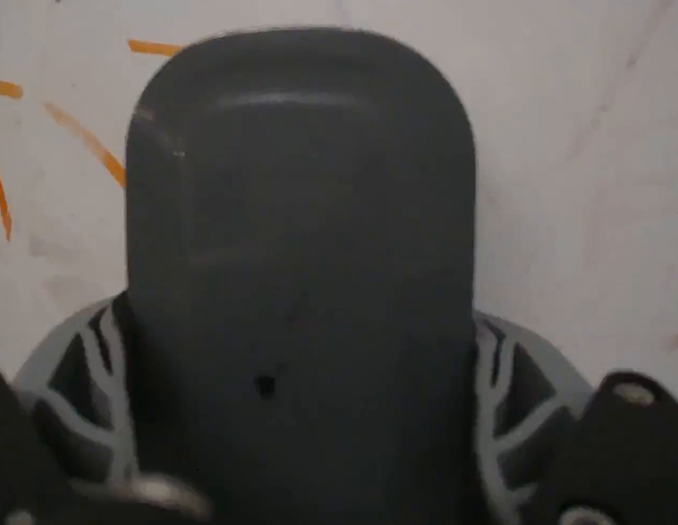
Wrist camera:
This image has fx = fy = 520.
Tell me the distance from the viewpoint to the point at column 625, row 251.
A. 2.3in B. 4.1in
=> B. 4.1in
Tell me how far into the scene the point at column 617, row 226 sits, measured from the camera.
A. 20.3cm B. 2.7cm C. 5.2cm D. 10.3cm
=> D. 10.3cm
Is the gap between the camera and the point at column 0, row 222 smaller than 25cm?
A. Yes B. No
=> A. Yes
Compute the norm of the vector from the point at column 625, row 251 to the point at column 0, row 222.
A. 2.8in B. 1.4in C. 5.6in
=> C. 5.6in
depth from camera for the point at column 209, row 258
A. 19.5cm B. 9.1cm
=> B. 9.1cm
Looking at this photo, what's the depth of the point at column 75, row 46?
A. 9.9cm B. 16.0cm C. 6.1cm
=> A. 9.9cm
